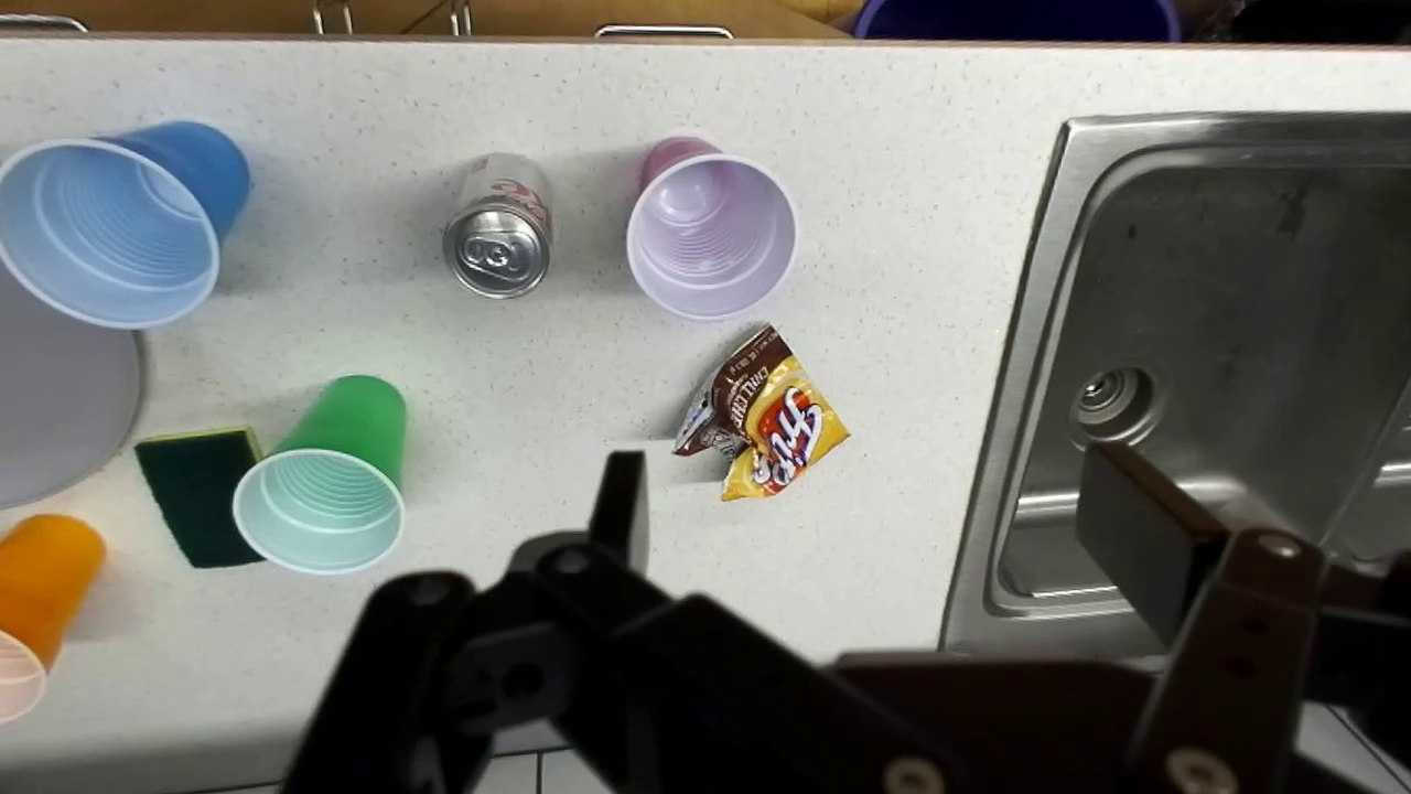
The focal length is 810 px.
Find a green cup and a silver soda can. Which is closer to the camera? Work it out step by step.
Green cup: pixel (321, 511), depth ≈ 50.7 cm
Silver soda can: pixel (497, 240), depth ≈ 42.2 cm
Depths: 42.2 < 50.7
Closer to the camera: silver soda can
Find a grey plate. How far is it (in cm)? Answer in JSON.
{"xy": [71, 362], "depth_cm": 52.5}
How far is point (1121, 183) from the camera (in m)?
0.559
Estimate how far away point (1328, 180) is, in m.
0.650
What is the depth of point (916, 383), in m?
0.636
